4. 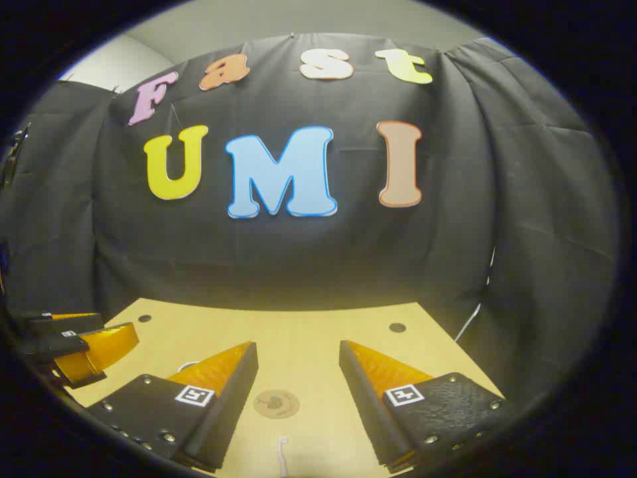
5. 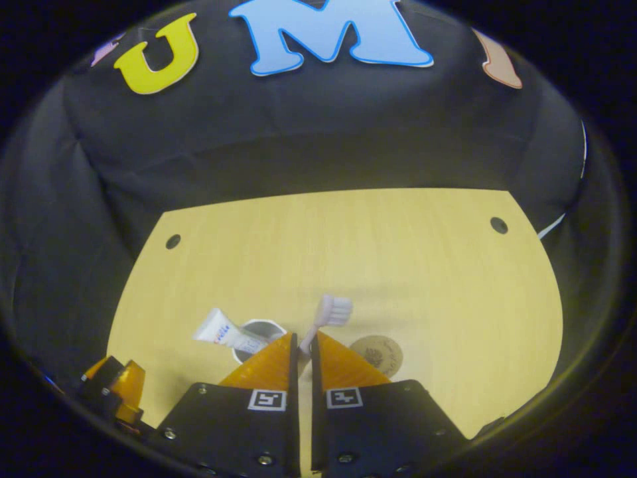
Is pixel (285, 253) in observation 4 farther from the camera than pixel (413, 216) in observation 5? Yes
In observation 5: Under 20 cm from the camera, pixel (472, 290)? No
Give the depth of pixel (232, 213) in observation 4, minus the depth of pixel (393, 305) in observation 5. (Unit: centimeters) 28.1 cm
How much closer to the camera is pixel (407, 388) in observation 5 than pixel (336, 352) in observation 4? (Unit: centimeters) 38.6 cm
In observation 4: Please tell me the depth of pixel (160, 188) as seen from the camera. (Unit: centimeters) 58.6 cm
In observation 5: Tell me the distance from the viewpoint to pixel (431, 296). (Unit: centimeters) 32.5 cm
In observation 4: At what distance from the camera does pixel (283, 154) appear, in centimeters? 57.7 cm
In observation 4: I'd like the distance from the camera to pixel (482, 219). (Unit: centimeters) 63.9 cm
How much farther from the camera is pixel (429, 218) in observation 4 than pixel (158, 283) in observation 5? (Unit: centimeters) 21.7 cm
